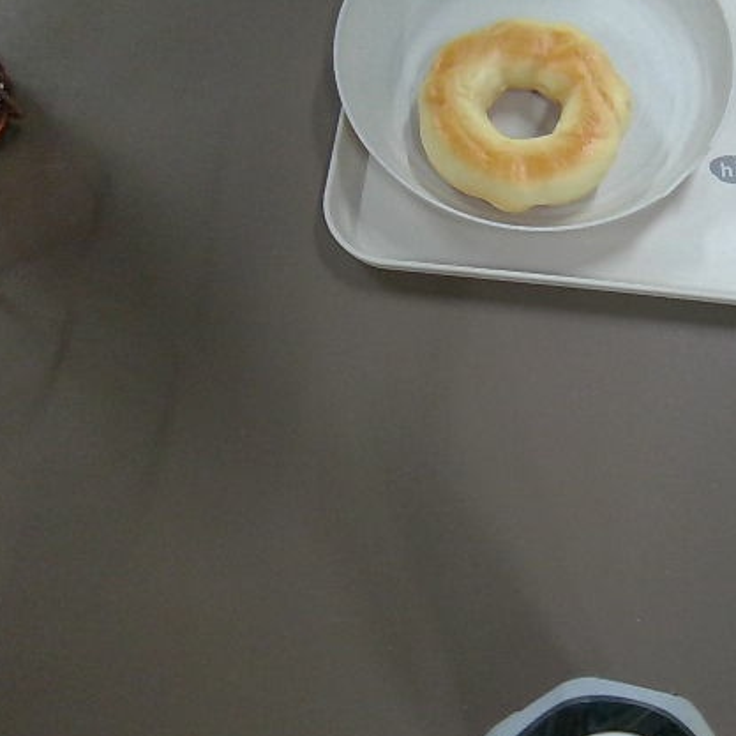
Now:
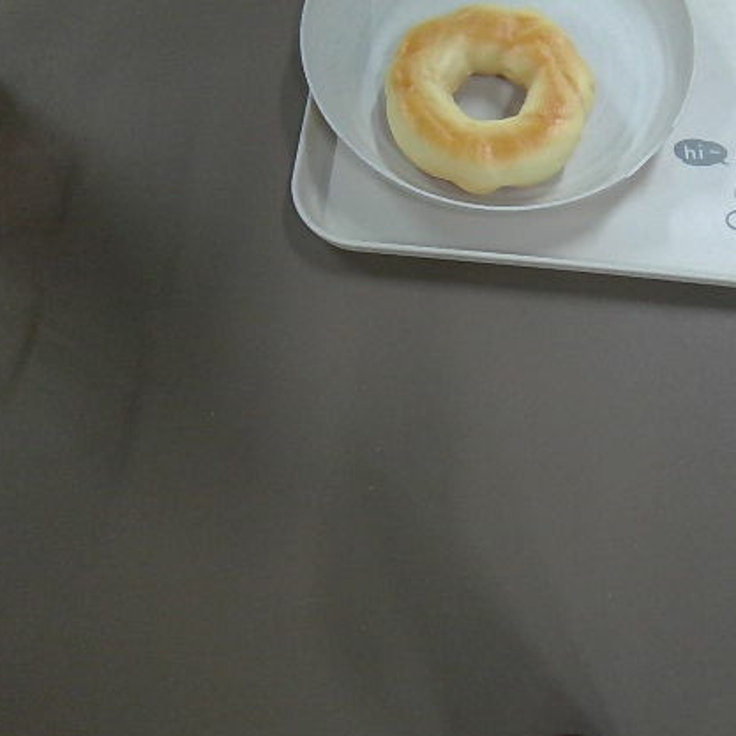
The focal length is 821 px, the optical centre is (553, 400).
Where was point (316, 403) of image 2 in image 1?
[346, 423]
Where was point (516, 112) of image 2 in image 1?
[550, 129]
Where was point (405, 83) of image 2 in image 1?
[438, 100]
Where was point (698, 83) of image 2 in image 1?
[735, 99]
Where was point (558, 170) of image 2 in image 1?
[592, 188]
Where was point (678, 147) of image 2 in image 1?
[715, 164]
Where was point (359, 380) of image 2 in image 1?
[389, 401]
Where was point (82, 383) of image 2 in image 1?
[112, 401]
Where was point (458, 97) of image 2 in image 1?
[491, 114]
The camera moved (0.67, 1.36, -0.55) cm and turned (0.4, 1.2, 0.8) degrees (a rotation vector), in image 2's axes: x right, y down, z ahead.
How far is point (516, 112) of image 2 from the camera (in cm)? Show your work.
Same point in image 1: (550, 129)
Lens distortion: small
Corrected for the turn = (550, 129) rotated by (-0.4, -1.2, -0.8) degrees = (529, 135)
Shift in y = 135 - 112 = 23 px
Pixels from centre = 135 - 400 = -265 px
Depth = (focal length × move down - pixels from centre × move ahead) / shift = (821 × 1.36 - (-265) × (-0.55)) / 23 = (1116.56 - 145.75) / 23 = 970.81 / 23 = 42.2 cm
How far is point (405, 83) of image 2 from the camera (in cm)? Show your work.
Same point in image 1: (438, 100)
Lens distortion: small
Corrected for the turn = (438, 100) rotated by (-0.4, -1.2, -0.8) degrees = (417, 107)
Shift in y = 107 - 83 = 24 px
Pixels from centre = 107 - 400 = -293 px
Depth = (focal length × move down - pixels from centre × move ahead) / shift = (821 × 1.36 - (-293) × (-0.55)) / 24 = (1116.56 - 161.15) / 24 = 955.41 / 24 = 39.8 cm
